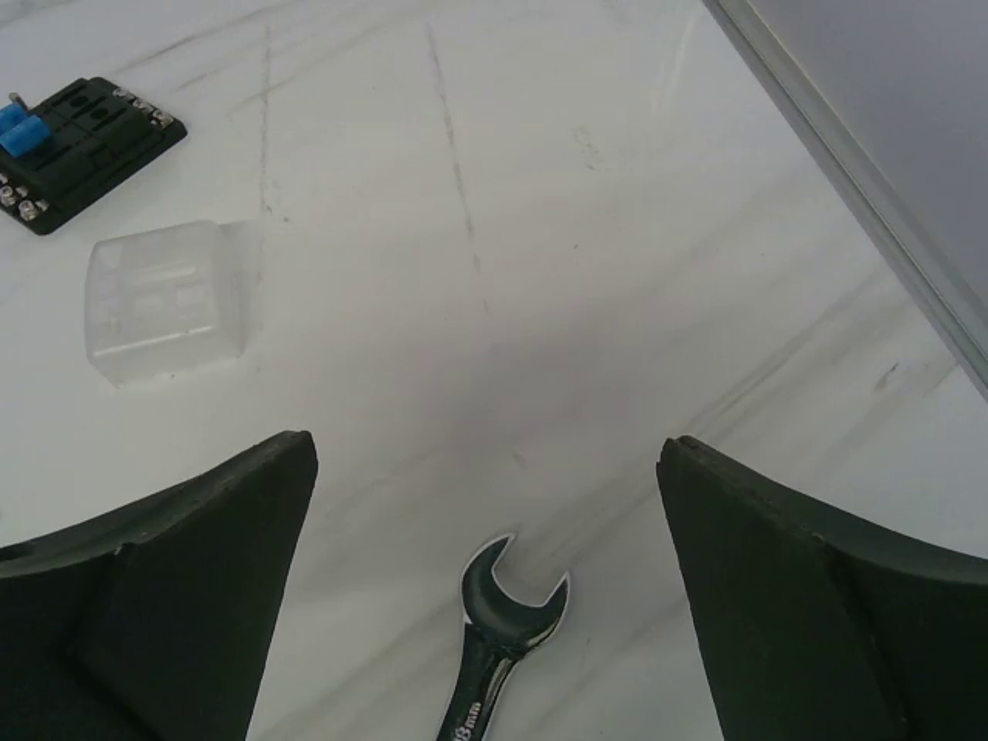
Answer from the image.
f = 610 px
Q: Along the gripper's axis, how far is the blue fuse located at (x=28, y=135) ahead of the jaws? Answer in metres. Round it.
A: about 0.17m
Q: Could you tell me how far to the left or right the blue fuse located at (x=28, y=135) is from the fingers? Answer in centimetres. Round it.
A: 20cm to the left
